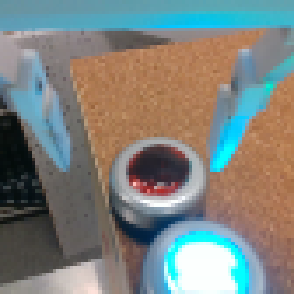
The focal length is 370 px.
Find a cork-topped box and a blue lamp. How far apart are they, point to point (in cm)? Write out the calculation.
Cork-topped box: pixel (166, 89), depth ≈ 36.2 cm
Blue lamp: pixel (208, 260), depth ≈ 19.0 cm
Offset in the image plane ≈ 11.7 cm
Depth offset = 36.2 - 19.0 = 17.2 cm
Straight-line distance = sqrt(offset in the image plane^2 + depth offset^2) = sqrt(11.7^2 + 17.2^2) = 20.8 cm
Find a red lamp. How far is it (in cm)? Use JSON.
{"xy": [155, 173], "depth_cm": 23.4}
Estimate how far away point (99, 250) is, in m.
1.571
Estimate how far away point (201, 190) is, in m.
0.233
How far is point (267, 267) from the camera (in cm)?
23.5
